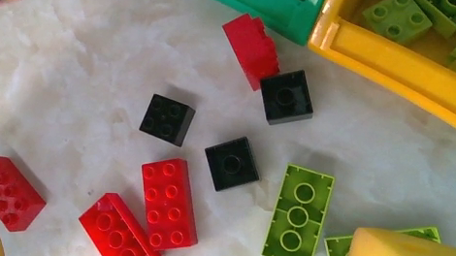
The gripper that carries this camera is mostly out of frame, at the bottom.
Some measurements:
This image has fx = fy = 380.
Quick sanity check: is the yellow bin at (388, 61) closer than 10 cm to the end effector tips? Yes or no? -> No.
